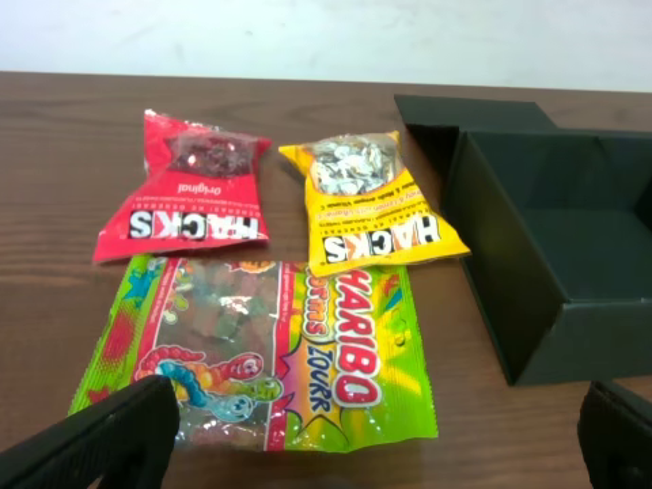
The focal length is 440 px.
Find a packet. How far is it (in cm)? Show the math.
Position in the image: (285, 348)
Endpoints: (96, 348), (424, 362)
Span in the image = √((424 - 96)² + (362 - 348)²) = 328 px
Real span ≈ 17.9 cm
Distance = focal length · real span / span in the image = 440 · 17.9 / 328 = 24.0 cm
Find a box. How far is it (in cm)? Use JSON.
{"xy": [636, 272], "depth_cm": 36.2}
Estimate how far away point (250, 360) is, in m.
0.24
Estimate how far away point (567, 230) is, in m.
0.39
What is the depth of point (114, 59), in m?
0.54
